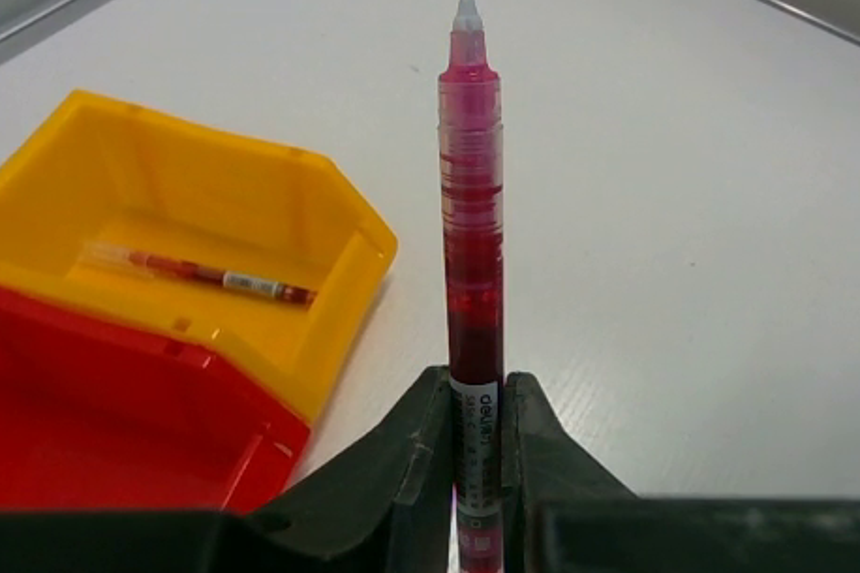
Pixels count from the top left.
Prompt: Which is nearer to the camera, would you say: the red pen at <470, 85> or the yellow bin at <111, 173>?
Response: The red pen.

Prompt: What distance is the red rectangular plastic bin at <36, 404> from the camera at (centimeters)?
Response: Roughly 35.2 centimeters from the viewpoint.

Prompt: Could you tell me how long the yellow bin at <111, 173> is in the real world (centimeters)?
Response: I make the yellow bin at <111, 173> about 18.3 centimeters.

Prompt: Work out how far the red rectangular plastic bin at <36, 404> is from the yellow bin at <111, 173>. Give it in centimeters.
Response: About 13.1 centimeters, straight-line.

